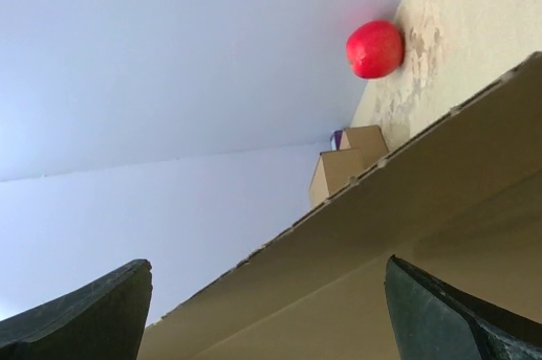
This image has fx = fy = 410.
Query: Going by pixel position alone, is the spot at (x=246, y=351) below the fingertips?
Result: yes
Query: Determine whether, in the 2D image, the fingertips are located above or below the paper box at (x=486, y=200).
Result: below
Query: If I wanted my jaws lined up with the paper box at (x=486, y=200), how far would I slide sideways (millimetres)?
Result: right 65 mm
